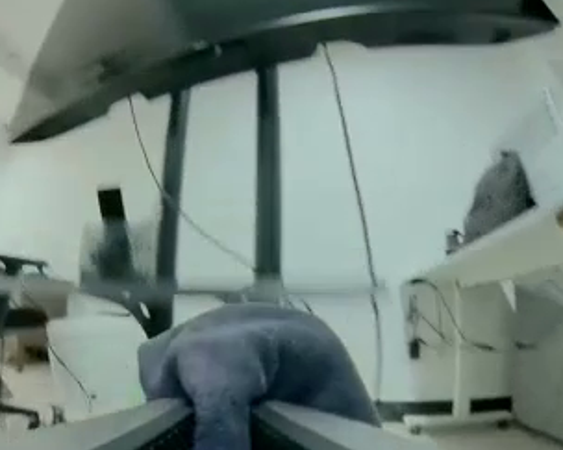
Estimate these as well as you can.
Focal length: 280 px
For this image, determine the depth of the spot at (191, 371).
I'd say 87 mm.
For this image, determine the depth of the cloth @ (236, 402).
I'd say 82 mm.
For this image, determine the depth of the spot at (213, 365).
I'd say 88 mm.
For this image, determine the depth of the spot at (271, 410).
I'd say 84 mm.
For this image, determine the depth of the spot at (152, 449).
I'd say 57 mm.
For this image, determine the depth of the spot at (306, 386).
I'd say 98 mm.
